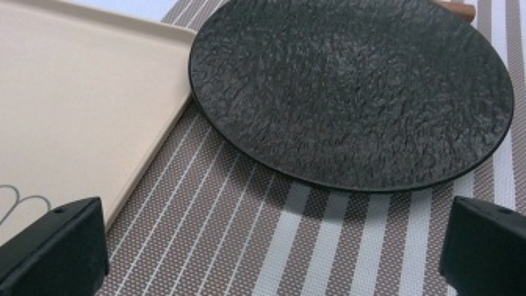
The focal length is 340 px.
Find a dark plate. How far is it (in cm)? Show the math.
Pixel: (354, 90)
Edge pixels: (194, 96), (512, 96)
Size in the image = 512 - 194 = 318 px
True size ≈ 19.8 cm
Depth = focal length · true size / size in the image = 340 · 19.8 / 318 = 21.2 cm
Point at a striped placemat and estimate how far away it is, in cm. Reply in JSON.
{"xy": [274, 277], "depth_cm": 17.4}
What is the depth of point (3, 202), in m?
0.197
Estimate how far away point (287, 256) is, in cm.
18.0
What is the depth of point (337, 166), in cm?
18.8
